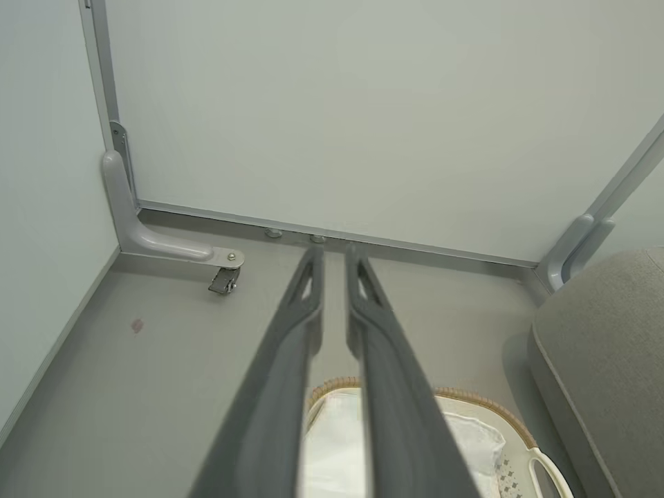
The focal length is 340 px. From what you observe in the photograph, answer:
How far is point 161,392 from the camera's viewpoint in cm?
49.6

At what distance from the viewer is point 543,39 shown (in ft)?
1.683

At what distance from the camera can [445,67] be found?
53.3 cm

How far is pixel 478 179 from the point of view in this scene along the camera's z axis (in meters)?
0.681

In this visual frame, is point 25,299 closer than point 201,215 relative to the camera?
Yes

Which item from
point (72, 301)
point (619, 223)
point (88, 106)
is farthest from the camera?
point (619, 223)

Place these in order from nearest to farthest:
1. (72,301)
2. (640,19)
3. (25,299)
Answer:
1. (25,299)
2. (72,301)
3. (640,19)

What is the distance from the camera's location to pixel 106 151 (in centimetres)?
46.8

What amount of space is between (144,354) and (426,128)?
0.614 metres

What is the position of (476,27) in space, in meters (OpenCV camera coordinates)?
(0.222, -0.339, 0.497)

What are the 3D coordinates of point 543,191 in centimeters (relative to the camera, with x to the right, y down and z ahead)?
(44.8, -12.3, 70.9)

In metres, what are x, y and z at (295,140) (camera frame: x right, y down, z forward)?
(-0.064, -0.198, 0.601)

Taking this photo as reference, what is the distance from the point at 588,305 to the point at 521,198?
285 millimetres

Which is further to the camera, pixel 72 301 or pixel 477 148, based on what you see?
pixel 477 148

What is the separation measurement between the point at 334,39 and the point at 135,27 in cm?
29.6

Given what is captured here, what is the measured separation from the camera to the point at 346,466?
42.6 cm

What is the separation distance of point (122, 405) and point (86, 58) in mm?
464

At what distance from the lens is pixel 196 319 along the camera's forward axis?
59.8 centimetres

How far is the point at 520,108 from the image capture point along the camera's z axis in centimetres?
58.7

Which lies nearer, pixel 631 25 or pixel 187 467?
pixel 187 467

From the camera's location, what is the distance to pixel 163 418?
471 mm

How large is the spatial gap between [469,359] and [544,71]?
537mm

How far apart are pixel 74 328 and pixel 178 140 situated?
1.186ft
